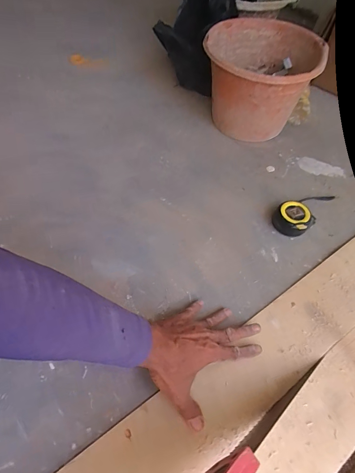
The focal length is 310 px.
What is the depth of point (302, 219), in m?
0.623
